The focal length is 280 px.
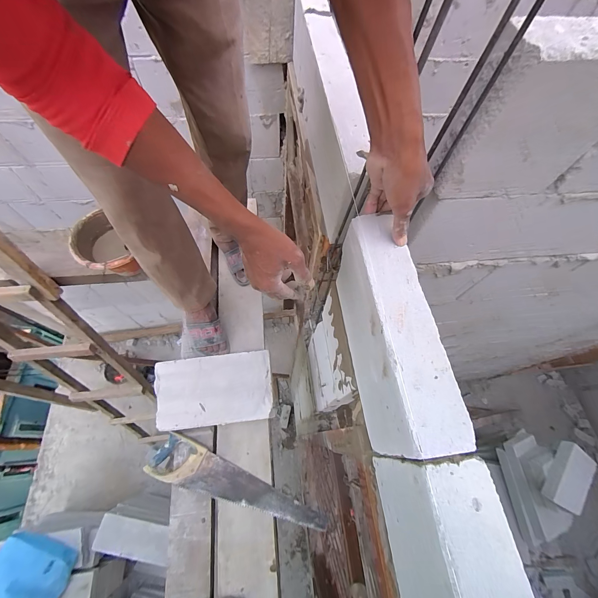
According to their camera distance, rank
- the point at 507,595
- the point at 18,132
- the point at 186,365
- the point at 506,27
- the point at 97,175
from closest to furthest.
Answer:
the point at 507,595
the point at 506,27
the point at 97,175
the point at 186,365
the point at 18,132

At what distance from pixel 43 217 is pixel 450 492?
83.65 inches

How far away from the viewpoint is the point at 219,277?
107.4 centimetres

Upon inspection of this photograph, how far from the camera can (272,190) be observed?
1.52 m

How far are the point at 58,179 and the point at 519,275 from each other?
1.98 m

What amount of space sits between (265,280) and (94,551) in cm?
253.4

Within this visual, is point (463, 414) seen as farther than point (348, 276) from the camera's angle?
No

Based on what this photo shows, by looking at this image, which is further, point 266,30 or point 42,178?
point 42,178

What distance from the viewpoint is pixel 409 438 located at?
0.33 meters

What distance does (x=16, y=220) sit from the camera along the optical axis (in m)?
1.57

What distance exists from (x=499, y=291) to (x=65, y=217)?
6.637 feet

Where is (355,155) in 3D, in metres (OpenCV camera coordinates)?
(0.101, -0.258, 0.510)

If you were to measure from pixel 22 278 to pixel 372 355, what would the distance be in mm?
1262

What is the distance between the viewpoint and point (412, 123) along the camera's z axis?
1.033ft

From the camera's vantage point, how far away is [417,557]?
34.4 centimetres

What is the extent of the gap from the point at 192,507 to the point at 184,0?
3.611 ft

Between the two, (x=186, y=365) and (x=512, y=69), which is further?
(x=186, y=365)

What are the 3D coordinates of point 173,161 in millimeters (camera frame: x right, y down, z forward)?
(-147, -163, 336)

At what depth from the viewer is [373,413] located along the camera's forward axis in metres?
0.46

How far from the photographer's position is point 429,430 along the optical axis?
325 millimetres

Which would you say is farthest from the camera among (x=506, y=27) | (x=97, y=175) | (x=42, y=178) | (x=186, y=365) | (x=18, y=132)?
(x=42, y=178)

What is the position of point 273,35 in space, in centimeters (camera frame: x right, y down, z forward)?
(-8.3, -86.4, 93.6)

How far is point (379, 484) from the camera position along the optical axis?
45.6cm
